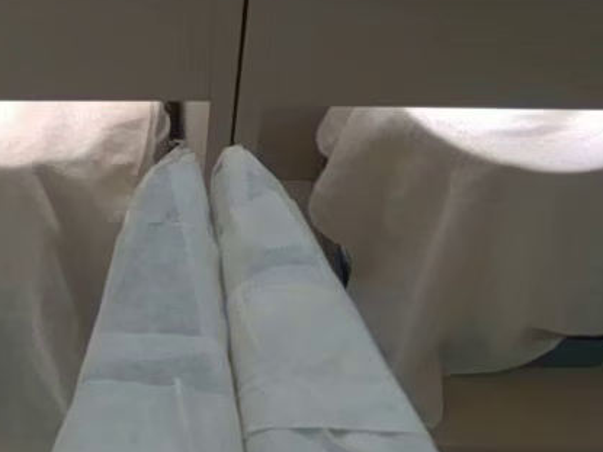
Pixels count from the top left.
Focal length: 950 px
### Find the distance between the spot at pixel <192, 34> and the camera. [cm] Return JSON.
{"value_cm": 51.9}

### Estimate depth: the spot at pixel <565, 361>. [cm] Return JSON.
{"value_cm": 95.3}

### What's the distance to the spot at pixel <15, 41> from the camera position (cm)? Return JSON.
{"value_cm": 49.9}

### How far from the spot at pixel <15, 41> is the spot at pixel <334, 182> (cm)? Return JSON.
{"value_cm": 41.5}

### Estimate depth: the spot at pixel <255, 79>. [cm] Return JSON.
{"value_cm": 55.4}

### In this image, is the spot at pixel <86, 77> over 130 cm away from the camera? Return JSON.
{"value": false}

